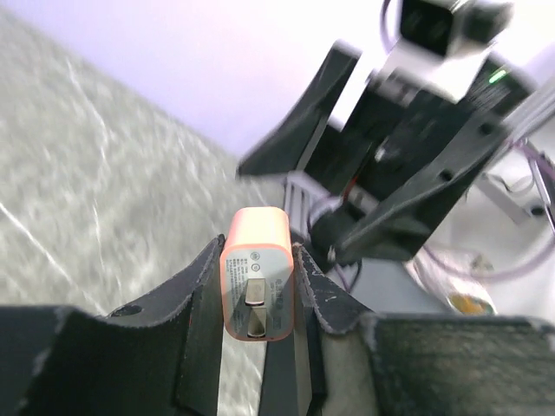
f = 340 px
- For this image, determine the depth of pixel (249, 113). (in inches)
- around 28.0 inches
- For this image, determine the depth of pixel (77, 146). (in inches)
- around 18.8 inches
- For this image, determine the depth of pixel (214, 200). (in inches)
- around 22.8 inches
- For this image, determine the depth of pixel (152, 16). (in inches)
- around 24.8 inches
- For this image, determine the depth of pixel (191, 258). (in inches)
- around 17.8 inches
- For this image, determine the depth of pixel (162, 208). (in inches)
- around 19.2 inches
